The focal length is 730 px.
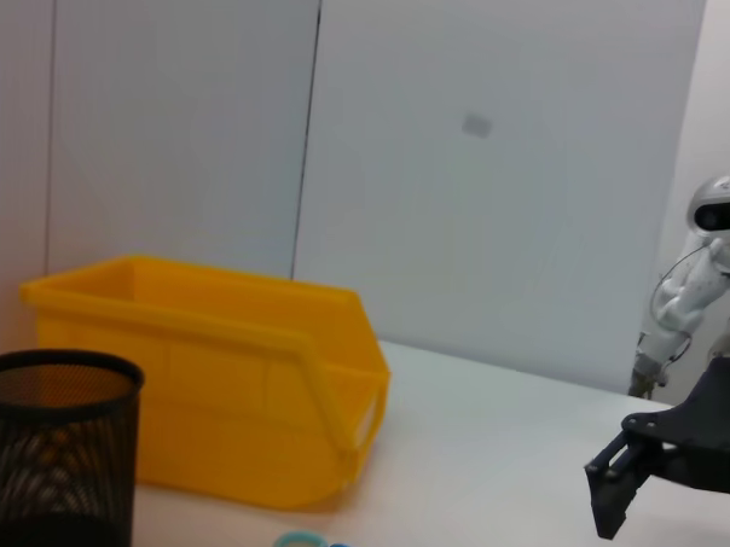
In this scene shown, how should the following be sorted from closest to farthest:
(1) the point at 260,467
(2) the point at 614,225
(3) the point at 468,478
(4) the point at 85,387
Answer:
(4) the point at 85,387, (1) the point at 260,467, (3) the point at 468,478, (2) the point at 614,225

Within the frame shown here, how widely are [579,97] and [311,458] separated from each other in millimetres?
514

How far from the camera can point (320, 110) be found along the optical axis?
33.86 inches

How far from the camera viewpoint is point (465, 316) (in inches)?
33.30

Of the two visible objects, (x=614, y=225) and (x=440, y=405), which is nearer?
(x=440, y=405)

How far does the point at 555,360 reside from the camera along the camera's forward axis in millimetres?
824

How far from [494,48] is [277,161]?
26.3 centimetres

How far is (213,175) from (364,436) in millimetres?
327

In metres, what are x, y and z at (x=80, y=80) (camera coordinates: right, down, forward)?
(-0.197, -0.134, 0.512)

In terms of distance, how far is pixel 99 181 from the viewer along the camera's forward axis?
0.548m

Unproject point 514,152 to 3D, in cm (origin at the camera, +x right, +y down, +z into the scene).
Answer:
(16.2, -13.1, 80.4)

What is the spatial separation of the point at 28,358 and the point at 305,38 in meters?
0.545

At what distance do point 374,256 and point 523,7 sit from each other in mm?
314

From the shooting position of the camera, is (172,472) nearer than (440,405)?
Yes

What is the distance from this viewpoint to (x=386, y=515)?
18.64 inches

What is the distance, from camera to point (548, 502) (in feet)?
1.707

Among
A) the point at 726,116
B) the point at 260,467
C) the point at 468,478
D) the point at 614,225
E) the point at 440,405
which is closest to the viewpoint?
the point at 260,467

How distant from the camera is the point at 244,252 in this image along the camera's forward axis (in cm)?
78.4

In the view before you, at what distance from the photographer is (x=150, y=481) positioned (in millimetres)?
470

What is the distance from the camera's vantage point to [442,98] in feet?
2.681

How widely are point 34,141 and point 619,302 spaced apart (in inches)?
23.29

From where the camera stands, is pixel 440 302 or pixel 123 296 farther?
pixel 440 302

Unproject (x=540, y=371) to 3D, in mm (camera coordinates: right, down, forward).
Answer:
(197, 110, 830)
